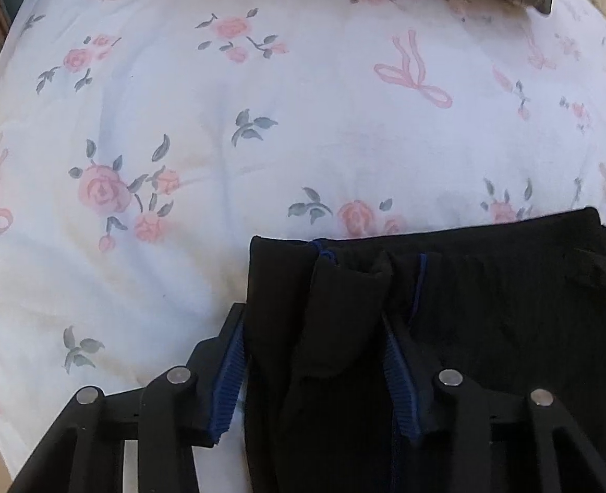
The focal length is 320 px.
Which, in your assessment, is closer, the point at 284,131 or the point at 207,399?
the point at 207,399

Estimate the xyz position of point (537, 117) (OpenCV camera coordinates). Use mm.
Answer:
(171, -93, 173)

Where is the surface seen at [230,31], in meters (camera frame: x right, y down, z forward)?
(-0.042, -0.120, 0.147)

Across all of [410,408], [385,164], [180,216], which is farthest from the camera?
[385,164]

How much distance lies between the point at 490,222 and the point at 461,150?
4.2 cm

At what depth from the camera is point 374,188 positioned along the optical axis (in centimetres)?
13.7

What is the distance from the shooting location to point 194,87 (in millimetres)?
135

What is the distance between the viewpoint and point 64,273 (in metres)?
0.103

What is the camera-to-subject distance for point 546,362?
0.422 ft

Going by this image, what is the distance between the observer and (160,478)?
47mm

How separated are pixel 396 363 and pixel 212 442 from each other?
0.184ft

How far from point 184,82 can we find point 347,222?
0.340ft

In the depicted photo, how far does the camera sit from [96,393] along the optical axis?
7.0 centimetres

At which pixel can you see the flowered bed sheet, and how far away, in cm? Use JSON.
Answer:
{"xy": [258, 107], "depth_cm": 13.8}

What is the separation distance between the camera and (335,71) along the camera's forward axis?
15.0cm

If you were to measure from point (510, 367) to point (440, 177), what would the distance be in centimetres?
10.2

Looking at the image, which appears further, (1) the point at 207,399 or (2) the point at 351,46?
(2) the point at 351,46

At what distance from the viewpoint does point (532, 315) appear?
0.134 meters
